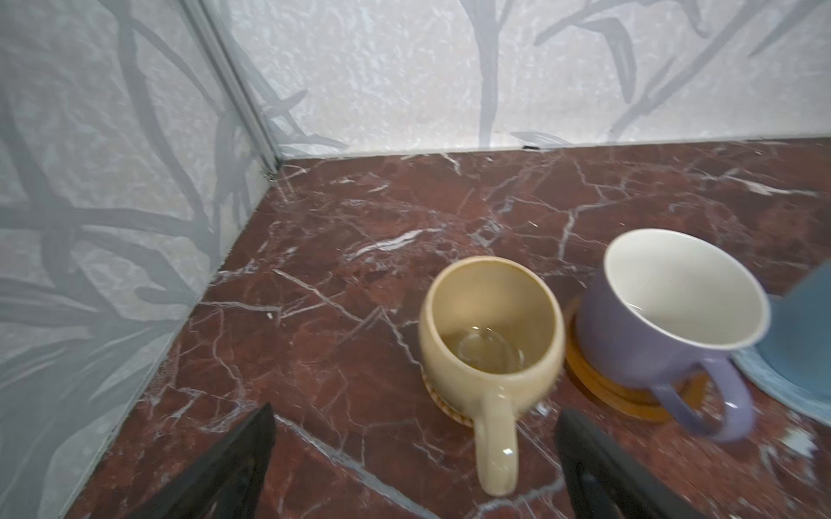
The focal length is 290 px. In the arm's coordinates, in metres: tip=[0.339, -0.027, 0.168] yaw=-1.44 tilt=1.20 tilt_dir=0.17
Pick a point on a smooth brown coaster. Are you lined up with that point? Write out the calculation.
Smooth brown coaster: at (636, 402)
Spot straight below the gripper: (435, 490)
Offset right in the image: about 0.160 m
Offset up in the image: about 0.046 m
Image right, in the arm's axes = (cos(yaw), sin(yaw)) = (cos(-1.44), sin(-1.44)) = (0.130, -0.991)
Image up, in the arm's axes = (-sin(yaw), cos(yaw)) = (0.991, 0.130)
Move = offset right * image right + offset up * image up = 0.160 * (0.130, -0.991) + 0.046 * (0.991, 0.130) = (0.066, -0.153) m
New position = tip + move = (0.339, -0.027) + (0.066, -0.153) = (0.405, -0.180) m
Length of the move = sqrt(0.066^2 + (-0.153)^2) = 0.167 m
Lined up (within 0.02 m)? 0.167 >= 0.02, so no
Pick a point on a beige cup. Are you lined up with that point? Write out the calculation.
Beige cup: at (486, 293)
Spot straight below the gripper: (435, 490)
Offset right in the image: about 0.051 m
Offset up in the image: about 0.113 m
Image right, in the arm's axes = (cos(yaw), sin(yaw)) = (cos(-1.44), sin(-1.44)) = (0.130, -0.991)
Image up, in the arm's axes = (-sin(yaw), cos(yaw)) = (0.991, 0.130)
Move = offset right * image right + offset up * image up = 0.051 * (0.130, -0.991) + 0.113 * (0.991, 0.130) = (0.119, -0.036) m
New position = tip + move = (0.339, -0.027) + (0.119, -0.036) = (0.458, -0.063) m
Length of the move = sqrt(0.119^2 + (-0.036)^2) = 0.124 m
Lined up (within 0.02 m)? 0.124 >= 0.02, so no
